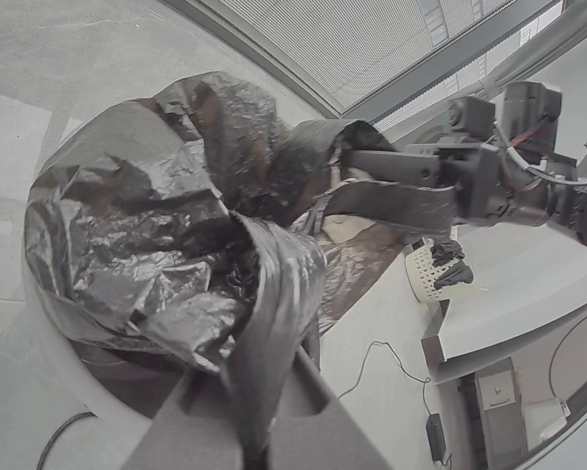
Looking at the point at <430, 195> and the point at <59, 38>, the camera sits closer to the point at <430, 195>.
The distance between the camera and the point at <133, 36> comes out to 41.1 centimetres.
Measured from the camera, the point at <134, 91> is 39.2 centimetres away.
